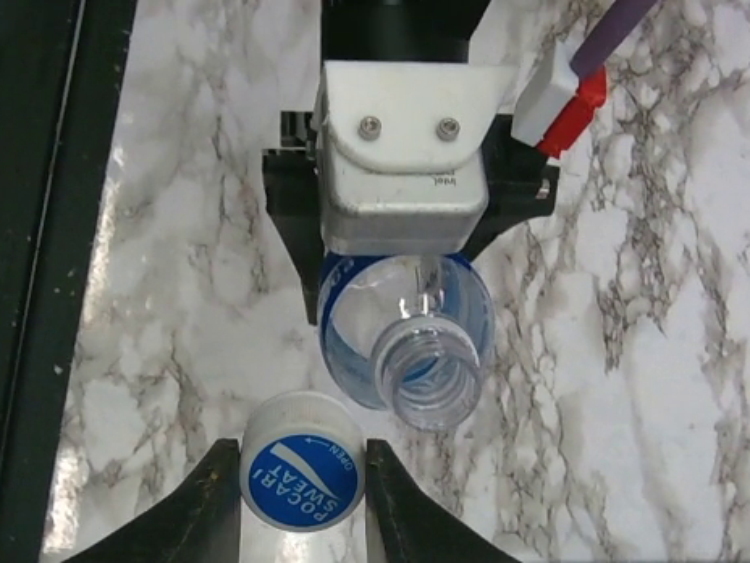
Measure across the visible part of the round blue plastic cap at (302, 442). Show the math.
Physical span ≈ 3.2 cm
Edge pixels: (302, 392), (302, 531)
Apparent span = 531 - 392 = 139 px
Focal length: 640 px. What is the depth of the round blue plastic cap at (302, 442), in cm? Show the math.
Depth = focal length × physical span / apparent span = 640 × 3.2 / 139 = 14.7 cm
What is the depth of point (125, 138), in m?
0.423
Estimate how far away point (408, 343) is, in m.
0.184
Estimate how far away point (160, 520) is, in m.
0.097
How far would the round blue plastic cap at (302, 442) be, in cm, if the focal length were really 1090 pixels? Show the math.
Depth = focal length × physical span / apparent span = 1090 × 3.2 / 139 = 25.1 cm
